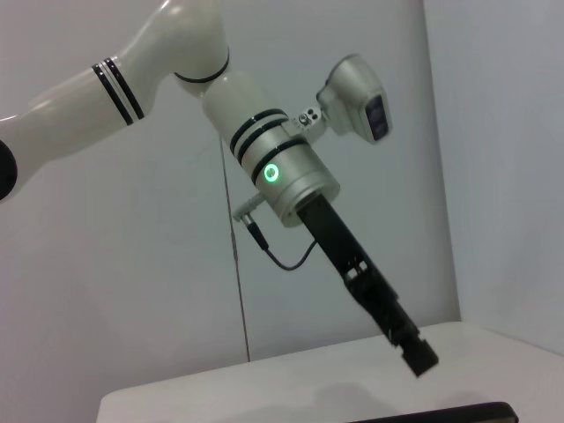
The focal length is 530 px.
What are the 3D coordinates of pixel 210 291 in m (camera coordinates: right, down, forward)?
(-0.121, 0.122, 0.827)

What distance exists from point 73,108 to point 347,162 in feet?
1.66

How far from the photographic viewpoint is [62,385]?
0.79 meters

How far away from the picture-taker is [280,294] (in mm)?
855

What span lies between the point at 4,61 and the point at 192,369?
1.694 ft

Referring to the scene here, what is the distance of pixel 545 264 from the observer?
705 mm

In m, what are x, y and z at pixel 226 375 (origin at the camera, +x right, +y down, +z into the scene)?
(-0.090, 0.240, 0.788)

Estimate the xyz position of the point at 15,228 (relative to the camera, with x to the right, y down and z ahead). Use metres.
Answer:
(-0.382, 0.022, 0.756)

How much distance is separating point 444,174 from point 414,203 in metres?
0.07

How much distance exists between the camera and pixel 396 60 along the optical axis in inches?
33.84

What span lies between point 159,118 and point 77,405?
0.44m

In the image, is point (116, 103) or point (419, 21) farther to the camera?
point (419, 21)

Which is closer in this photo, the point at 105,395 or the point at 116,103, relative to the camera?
the point at 116,103

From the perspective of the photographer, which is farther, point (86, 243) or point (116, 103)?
point (86, 243)

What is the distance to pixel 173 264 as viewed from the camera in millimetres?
810

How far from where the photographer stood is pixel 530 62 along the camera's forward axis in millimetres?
670

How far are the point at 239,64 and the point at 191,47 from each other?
1.230 ft

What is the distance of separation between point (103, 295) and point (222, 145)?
0.28 m

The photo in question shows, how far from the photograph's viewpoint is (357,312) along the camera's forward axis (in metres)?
0.89

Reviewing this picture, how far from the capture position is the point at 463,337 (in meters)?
0.83

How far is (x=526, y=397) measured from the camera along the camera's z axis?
0.60m
